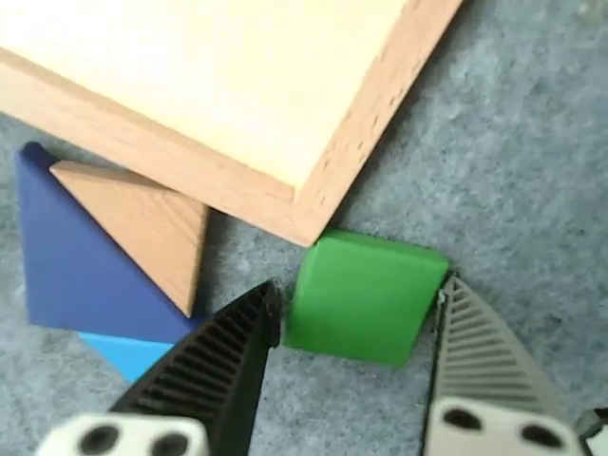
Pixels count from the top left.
> Width of the green square located at x=366, y=297 greater than 7 cm?
No.
> how far away is the tan triangle located at x=143, y=222 from the camera in this shot
I need it in centimetres.
10.2 cm.
